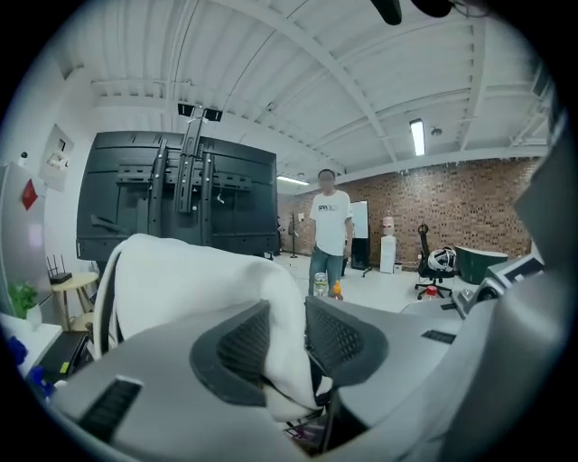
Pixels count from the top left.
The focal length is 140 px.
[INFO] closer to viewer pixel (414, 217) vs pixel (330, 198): pixel (330, 198)
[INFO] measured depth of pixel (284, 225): 5.45 m
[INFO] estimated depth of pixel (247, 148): 0.82 m
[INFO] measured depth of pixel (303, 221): 5.10 m
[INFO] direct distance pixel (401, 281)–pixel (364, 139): 3.24 m
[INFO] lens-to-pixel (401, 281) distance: 2.28 m
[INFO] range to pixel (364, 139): 2.54 m
